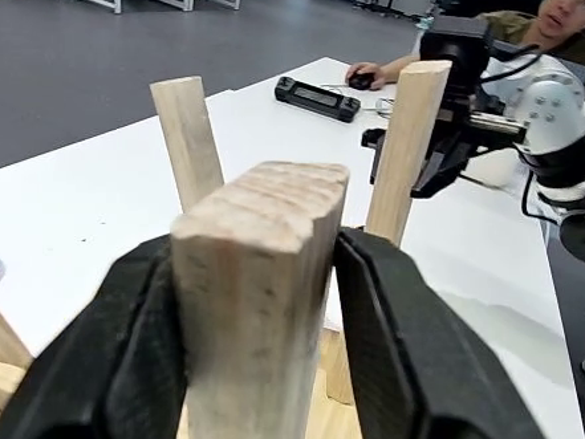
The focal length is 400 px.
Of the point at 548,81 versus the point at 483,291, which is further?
the point at 483,291

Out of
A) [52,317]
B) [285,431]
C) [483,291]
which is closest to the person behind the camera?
[285,431]

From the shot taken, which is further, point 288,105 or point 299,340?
point 288,105

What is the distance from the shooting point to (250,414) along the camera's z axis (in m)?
0.086

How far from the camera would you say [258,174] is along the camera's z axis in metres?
0.096

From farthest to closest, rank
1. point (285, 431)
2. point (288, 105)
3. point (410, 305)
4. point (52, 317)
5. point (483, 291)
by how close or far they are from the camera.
point (288, 105)
point (483, 291)
point (52, 317)
point (285, 431)
point (410, 305)

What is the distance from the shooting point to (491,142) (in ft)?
1.104

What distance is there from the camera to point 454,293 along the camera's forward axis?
0.502 meters

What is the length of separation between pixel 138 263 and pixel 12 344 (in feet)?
0.470

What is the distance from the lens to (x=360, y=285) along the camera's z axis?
76 millimetres

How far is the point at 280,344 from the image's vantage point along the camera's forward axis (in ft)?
0.252

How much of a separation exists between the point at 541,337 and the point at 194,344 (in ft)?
1.689

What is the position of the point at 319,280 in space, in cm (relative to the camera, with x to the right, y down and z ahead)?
(0.6, 1.3, 8.4)

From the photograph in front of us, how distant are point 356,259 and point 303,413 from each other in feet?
0.159

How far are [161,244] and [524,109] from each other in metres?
0.405

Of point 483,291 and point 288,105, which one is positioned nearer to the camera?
point 483,291

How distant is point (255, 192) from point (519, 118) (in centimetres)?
38.8

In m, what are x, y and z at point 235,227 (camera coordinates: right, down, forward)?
(-0.010, 0.001, 0.070)

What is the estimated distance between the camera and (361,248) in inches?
3.23

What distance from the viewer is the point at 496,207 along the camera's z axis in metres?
0.740

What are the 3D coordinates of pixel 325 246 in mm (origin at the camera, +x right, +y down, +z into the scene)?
(7, 6, 84)

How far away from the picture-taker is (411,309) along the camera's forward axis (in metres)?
0.064

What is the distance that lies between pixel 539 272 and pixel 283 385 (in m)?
0.627
